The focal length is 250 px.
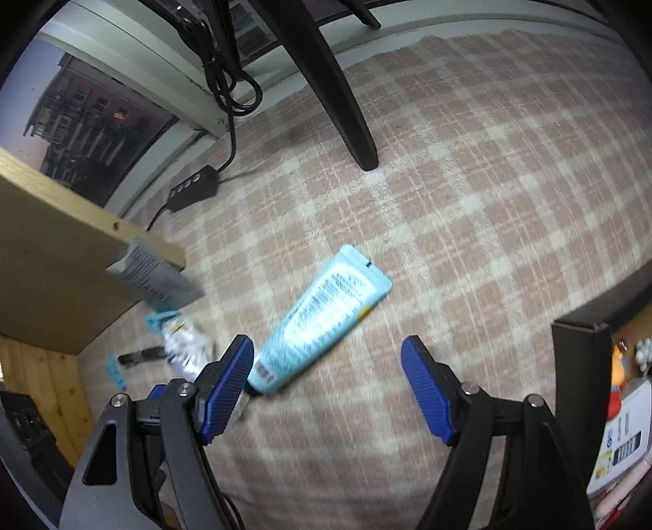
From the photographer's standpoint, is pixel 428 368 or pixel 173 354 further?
pixel 173 354

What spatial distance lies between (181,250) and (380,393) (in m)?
0.187

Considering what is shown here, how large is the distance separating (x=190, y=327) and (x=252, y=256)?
72mm

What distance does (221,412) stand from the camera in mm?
70

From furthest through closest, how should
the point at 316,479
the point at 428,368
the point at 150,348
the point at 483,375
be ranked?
the point at 150,348
the point at 316,479
the point at 483,375
the point at 428,368

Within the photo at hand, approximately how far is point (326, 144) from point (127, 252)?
0.533ft

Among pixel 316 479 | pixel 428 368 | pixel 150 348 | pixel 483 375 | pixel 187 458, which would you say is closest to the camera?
pixel 187 458

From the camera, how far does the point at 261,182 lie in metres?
0.169

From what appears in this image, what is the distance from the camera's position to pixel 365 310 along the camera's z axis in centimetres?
13.1

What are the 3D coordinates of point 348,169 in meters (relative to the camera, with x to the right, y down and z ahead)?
(0.013, -0.063, 0.146)

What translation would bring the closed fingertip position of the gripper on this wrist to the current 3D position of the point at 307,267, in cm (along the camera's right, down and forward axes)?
(-1.3, -3.9, 1.9)

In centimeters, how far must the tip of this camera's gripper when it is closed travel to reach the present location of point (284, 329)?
2.6

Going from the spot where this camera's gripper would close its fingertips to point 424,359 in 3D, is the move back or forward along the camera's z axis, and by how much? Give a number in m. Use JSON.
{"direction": "back", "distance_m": 0.039}

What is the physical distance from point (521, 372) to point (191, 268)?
0.795ft

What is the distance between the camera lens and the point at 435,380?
3.06 inches

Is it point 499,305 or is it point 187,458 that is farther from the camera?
point 499,305

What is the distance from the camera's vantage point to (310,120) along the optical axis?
0.530 ft

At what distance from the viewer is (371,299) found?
13.0 cm

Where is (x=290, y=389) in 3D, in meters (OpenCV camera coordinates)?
(-0.023, 0.074, 0.144)

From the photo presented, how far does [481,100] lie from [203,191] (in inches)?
8.99

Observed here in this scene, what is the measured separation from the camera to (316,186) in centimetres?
15.3

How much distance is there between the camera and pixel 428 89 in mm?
132

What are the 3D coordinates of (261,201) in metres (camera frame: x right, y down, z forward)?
(-0.046, -0.049, 0.166)

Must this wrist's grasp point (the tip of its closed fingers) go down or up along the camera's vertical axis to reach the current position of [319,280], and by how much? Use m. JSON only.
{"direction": "up", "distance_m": 0.032}

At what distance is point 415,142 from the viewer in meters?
0.133

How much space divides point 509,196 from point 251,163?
7.08 inches

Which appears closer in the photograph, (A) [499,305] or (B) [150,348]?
(A) [499,305]
